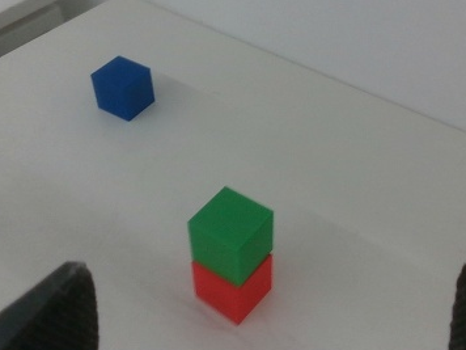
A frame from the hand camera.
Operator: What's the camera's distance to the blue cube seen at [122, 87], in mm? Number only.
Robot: 676
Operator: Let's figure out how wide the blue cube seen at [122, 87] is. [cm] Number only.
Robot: 6.6
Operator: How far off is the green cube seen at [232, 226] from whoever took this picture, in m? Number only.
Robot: 0.466
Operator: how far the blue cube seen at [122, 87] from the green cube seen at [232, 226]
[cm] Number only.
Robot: 27.9
